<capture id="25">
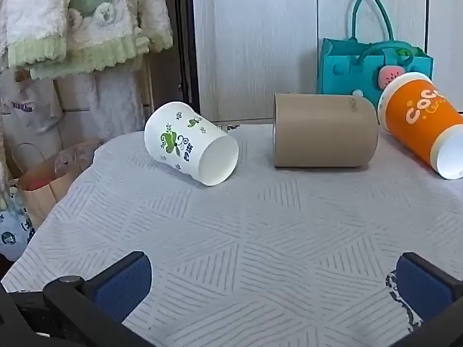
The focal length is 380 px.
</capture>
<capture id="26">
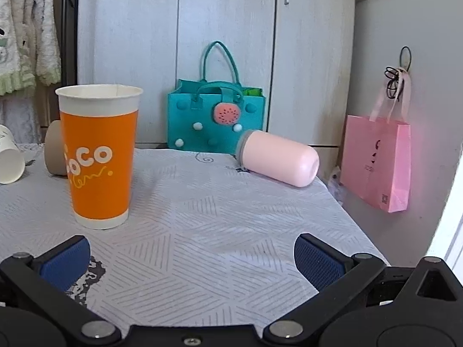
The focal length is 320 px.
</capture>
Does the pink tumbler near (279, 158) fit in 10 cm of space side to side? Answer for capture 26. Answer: Yes
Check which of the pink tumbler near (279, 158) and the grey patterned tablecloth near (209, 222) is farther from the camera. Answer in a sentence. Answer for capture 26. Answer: Between the pink tumbler near (279, 158) and the grey patterned tablecloth near (209, 222), the greater distance from the camera belongs to the pink tumbler.
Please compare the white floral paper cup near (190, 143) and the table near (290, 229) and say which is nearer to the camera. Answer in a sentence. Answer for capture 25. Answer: When the white floral paper cup near (190, 143) and the table near (290, 229) are compared by distance to the camera, the closer is the table.
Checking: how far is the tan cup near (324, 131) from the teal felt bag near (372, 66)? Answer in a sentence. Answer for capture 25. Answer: The vector from the tan cup near (324, 131) to the teal felt bag near (372, 66) has a length of 60.2 cm.
